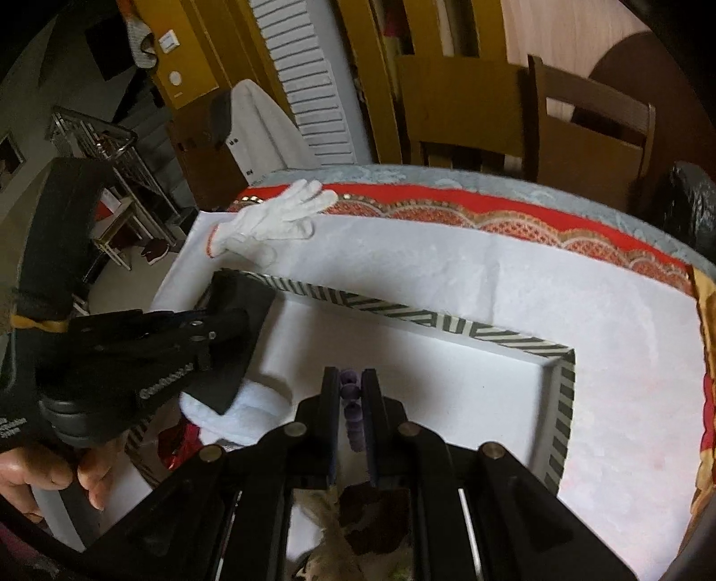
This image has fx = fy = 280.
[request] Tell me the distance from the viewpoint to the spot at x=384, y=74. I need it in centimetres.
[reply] Maybe 57.0 cm.
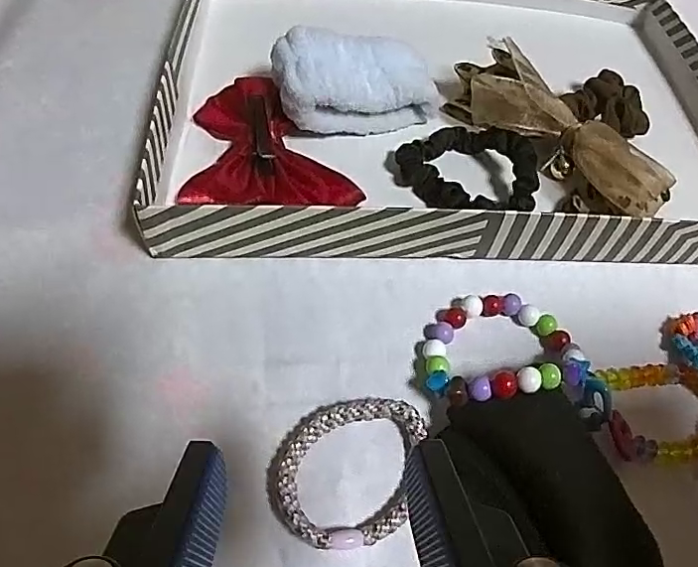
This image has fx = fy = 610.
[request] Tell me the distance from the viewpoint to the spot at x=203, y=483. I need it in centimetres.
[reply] Maybe 10.2 cm.
